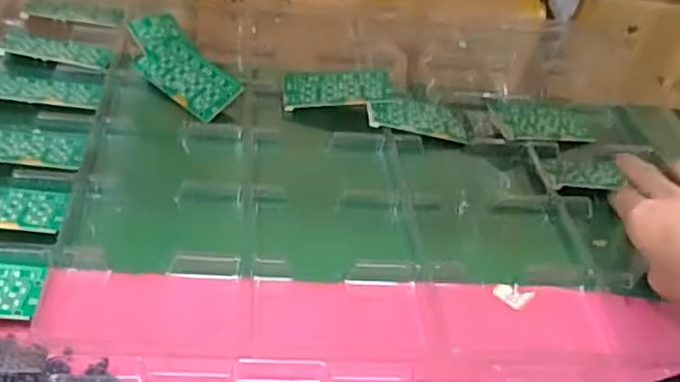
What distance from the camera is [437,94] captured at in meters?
0.60

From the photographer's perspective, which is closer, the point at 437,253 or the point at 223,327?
the point at 223,327

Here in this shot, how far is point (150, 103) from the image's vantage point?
1.761 feet

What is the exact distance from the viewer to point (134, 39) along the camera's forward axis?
577 millimetres

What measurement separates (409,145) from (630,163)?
163mm

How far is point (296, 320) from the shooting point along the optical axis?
0.40 meters

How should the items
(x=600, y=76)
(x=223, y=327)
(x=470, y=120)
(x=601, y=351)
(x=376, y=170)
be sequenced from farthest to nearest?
(x=600, y=76)
(x=470, y=120)
(x=376, y=170)
(x=601, y=351)
(x=223, y=327)

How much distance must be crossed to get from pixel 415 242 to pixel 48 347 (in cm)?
25.0

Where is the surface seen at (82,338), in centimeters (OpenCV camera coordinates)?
(-14.9, 8.6, 36.1)

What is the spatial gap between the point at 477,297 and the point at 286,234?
13.5cm

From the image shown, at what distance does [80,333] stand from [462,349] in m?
0.23

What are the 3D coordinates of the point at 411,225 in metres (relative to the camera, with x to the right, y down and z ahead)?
(0.051, 0.025, 0.472)

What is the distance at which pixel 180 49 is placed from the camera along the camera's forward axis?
562 millimetres

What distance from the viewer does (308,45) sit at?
647mm

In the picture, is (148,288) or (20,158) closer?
(148,288)

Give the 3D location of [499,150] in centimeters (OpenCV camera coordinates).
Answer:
(13.6, -3.4, 56.6)

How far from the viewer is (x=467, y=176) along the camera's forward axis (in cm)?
53.4

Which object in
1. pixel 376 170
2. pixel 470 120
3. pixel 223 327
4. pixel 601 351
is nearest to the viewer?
pixel 223 327

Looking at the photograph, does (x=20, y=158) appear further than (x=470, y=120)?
No

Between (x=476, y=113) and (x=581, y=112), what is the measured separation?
4.84 inches

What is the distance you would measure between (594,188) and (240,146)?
0.916 ft

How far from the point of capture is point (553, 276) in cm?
45.9

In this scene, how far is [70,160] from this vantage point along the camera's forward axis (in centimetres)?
45.5
